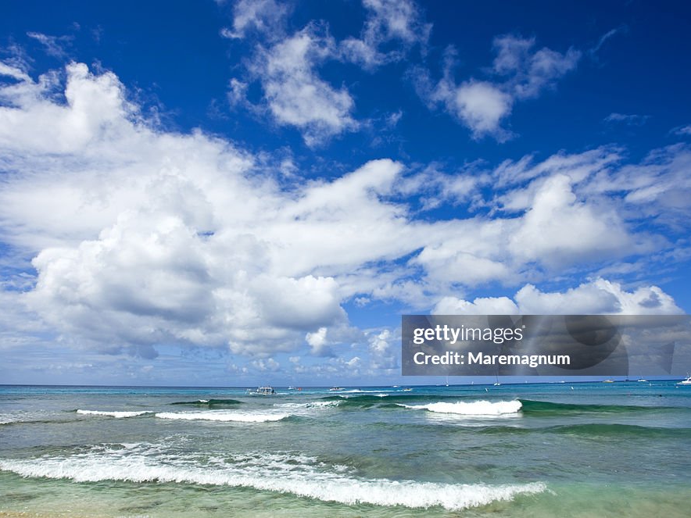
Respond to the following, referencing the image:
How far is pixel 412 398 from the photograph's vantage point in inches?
2351

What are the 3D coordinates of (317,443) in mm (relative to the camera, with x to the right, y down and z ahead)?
(-1359, 8848, 20023)

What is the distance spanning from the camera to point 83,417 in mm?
33203

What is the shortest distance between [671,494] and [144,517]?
13.2 metres

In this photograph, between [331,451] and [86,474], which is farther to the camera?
[331,451]

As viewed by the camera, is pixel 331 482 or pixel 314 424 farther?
pixel 314 424

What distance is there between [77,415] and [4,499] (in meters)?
29.6

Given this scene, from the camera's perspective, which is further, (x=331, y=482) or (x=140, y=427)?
(x=140, y=427)

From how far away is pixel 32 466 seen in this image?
14099 millimetres

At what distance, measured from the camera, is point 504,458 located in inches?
637

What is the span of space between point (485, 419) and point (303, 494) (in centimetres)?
2259

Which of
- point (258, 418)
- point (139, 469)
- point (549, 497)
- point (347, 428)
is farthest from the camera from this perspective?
point (258, 418)

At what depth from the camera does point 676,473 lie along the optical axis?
13945 mm

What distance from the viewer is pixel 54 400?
6068 cm

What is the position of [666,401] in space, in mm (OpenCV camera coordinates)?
(35821, 16091, 49231)

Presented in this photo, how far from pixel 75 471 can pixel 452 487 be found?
469 inches

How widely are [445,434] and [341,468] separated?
10110 mm

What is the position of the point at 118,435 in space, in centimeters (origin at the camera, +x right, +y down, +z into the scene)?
(-1252, 979, 2253)

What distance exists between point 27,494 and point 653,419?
3425cm

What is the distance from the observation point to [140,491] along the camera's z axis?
452 inches

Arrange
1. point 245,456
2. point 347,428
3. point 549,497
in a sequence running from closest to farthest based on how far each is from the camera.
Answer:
point 549,497 < point 245,456 < point 347,428

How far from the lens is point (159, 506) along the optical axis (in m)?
10.1

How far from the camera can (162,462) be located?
15.2 m
